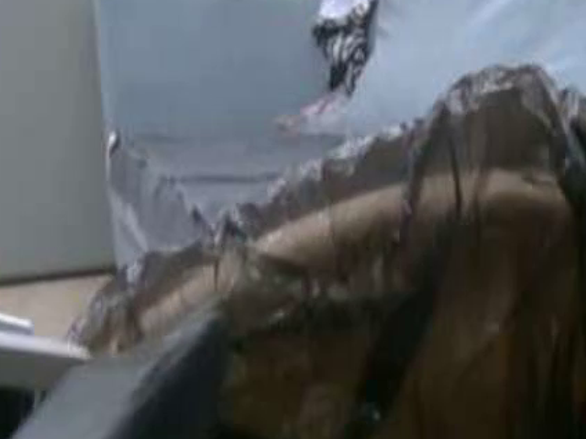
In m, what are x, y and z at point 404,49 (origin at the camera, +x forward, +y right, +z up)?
(1.270, 0.207, 0.237)

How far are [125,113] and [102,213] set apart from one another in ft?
0.908

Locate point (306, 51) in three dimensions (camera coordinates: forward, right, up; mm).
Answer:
(1861, 42, 330)

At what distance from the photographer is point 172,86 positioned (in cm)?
177.7

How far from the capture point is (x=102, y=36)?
1.770 m

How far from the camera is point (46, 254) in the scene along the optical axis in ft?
6.338

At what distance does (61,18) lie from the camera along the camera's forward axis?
1.871 m

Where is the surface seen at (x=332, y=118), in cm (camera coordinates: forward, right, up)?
(167.7, 9.9, 18.2)

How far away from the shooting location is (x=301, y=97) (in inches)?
72.96

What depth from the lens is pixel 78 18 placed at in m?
1.879

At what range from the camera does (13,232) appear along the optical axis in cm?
190.6

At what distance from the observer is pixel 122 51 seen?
1763mm

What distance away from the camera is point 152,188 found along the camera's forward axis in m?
1.138
